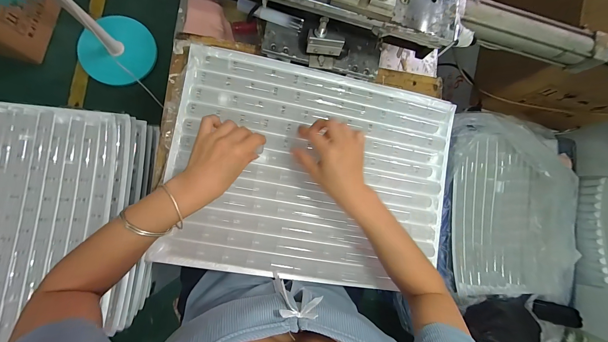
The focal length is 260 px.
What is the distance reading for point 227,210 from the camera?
0.40 m

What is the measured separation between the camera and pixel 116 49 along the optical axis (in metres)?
0.98

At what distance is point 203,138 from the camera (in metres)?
0.32

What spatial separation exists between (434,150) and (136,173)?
0.62 metres

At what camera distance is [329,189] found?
0.35 metres

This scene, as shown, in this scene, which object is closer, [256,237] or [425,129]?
[256,237]

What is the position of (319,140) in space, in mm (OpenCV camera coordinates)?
(20, -41, 349)

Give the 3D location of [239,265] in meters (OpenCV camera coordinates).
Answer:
(-0.100, 0.145, 0.395)

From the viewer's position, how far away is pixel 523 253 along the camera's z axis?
2.437 ft

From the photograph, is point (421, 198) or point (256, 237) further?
point (421, 198)

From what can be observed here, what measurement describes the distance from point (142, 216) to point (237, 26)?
0.40 meters

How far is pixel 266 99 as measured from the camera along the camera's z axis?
1.363 ft

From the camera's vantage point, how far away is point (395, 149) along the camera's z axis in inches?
17.46

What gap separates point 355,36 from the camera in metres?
0.44

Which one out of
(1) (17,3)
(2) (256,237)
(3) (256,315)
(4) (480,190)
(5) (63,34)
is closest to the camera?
(3) (256,315)

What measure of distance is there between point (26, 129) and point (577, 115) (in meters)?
1.39

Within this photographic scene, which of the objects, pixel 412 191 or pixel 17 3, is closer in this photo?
pixel 412 191

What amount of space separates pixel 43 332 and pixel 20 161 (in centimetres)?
43.1

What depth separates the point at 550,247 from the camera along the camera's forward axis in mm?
715

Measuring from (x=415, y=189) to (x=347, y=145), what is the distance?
18.2 cm

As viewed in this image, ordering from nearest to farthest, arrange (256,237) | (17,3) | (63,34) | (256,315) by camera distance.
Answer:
(256,315) < (256,237) < (17,3) < (63,34)

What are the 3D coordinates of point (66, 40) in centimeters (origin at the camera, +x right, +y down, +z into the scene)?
(-90.4, -49.4, 97.8)

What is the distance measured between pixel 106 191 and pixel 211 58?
33.2 centimetres
